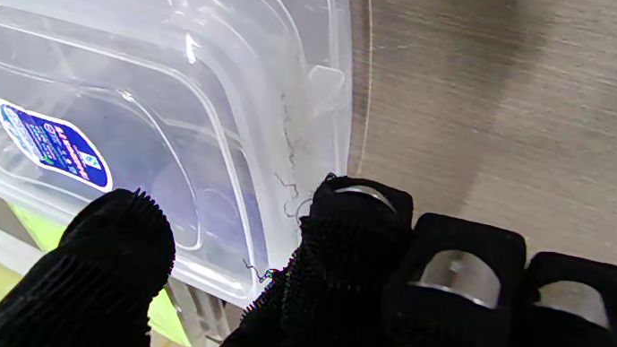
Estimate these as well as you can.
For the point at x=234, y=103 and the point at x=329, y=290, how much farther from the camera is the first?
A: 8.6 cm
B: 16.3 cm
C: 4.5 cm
C
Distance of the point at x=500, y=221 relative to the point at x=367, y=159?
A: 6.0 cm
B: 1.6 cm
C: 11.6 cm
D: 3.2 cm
A
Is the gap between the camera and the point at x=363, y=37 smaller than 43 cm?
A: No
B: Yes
B
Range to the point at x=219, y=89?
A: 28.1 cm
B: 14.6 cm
B
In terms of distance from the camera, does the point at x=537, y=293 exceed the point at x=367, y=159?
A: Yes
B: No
B
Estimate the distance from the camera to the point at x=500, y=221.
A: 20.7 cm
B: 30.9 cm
A
